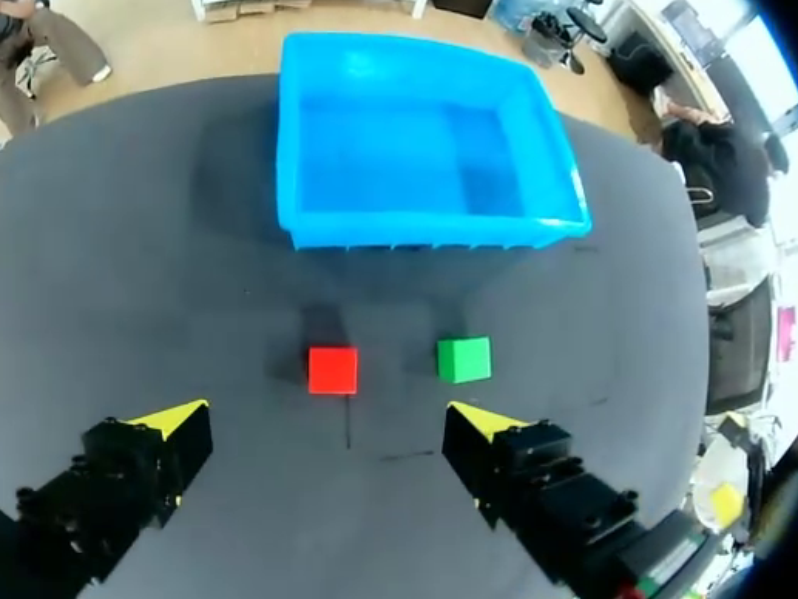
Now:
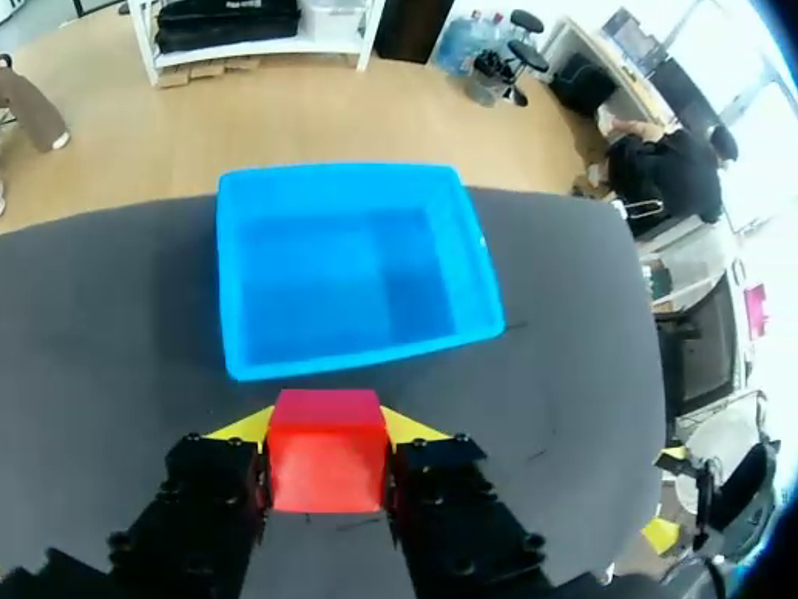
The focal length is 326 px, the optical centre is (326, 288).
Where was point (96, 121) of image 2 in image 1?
[139, 55]
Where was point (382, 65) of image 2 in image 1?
[437, 15]
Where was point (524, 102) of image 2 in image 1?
[580, 70]
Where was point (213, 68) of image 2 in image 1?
[263, 5]
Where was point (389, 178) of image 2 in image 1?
[466, 64]
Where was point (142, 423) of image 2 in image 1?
[162, 307]
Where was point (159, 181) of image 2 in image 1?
hidden
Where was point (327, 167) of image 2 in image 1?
[403, 40]
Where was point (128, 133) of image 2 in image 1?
[173, 65]
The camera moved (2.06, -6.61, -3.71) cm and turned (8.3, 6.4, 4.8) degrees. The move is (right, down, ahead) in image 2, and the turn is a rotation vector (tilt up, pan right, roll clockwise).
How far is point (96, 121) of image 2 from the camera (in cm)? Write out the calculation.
In image 1: (139, 55)
Lens distortion: too large to triangulate
Depth by eye ≈ 118.7 cm
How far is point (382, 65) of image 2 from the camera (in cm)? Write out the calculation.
In image 1: (437, 15)
Lens distortion: too large to triangulate
Depth by eye ≈ 150.8 cm
